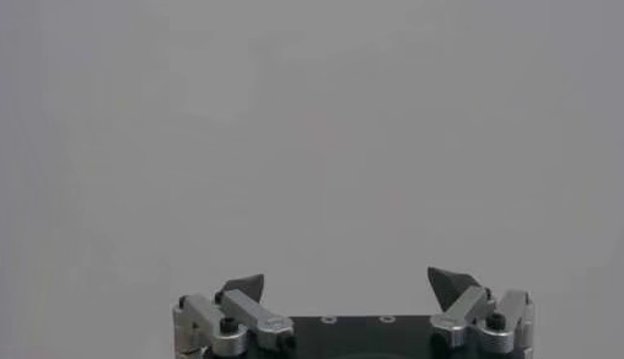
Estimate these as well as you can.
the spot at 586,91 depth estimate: 43.2 centimeters
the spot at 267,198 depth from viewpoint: 43.5 centimeters
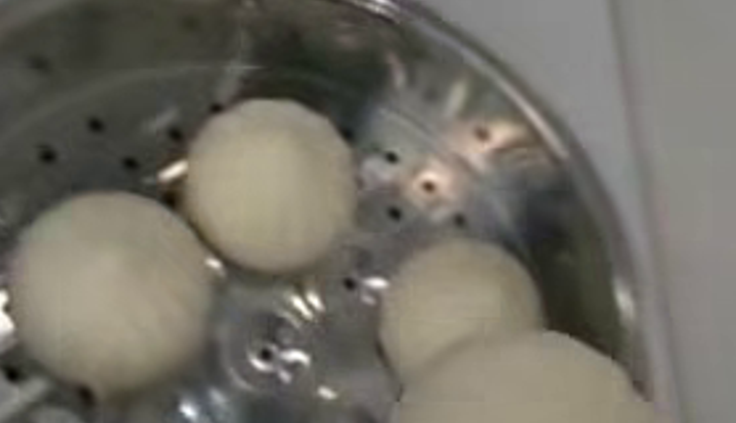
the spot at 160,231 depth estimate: 35.3 centimeters
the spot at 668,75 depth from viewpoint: 66.7 centimeters
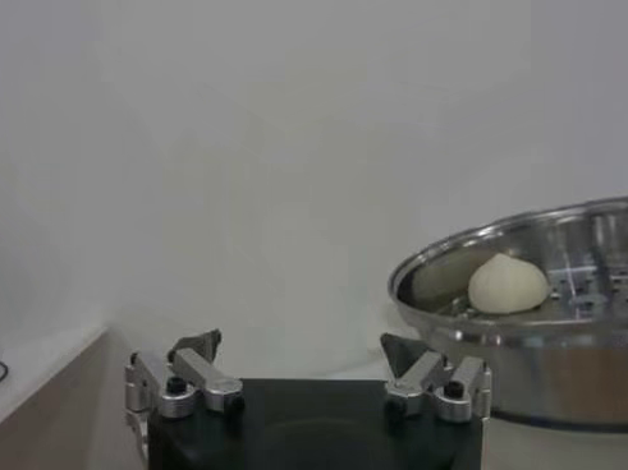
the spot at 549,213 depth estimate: 48.9 centimeters
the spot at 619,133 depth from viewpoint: 68.8 centimeters
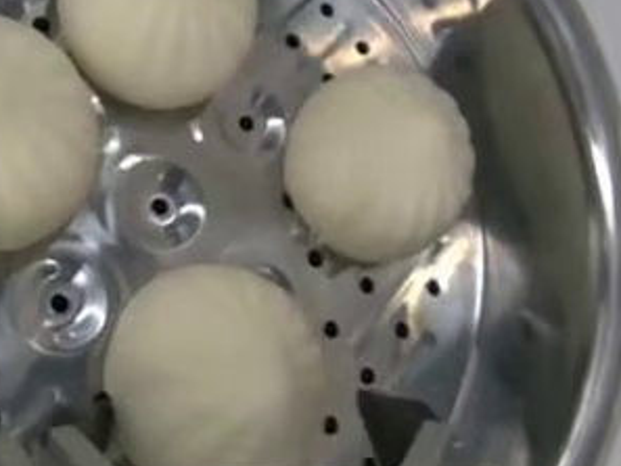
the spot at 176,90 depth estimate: 24.9 centimeters
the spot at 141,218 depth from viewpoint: 25.0 centimeters
